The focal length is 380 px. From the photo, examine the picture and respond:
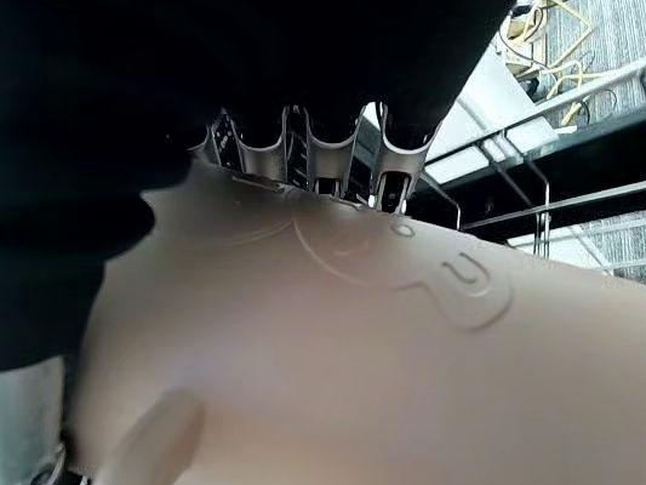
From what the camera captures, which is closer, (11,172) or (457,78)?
(11,172)

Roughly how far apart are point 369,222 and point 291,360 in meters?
0.037

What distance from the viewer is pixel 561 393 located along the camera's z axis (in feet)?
0.239

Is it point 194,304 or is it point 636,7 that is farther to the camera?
point 636,7

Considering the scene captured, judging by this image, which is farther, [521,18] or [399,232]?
[521,18]

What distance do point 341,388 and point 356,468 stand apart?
0.045ft

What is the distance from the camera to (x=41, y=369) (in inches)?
2.19

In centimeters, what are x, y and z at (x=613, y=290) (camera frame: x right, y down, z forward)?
(6.1, 1.0, 8.6)

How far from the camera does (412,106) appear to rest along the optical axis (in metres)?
0.083

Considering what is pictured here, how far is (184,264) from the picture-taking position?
0.264ft

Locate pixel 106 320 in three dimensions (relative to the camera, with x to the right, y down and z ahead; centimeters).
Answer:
(-4.3, 1.6, 7.2)

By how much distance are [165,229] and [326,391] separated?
0.049m

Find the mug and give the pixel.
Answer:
[407,359]

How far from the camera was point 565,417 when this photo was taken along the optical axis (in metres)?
0.071

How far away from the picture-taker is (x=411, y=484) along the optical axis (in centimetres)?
6.6

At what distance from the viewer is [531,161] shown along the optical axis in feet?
0.826

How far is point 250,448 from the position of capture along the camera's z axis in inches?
2.60

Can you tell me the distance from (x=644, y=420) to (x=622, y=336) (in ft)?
0.051
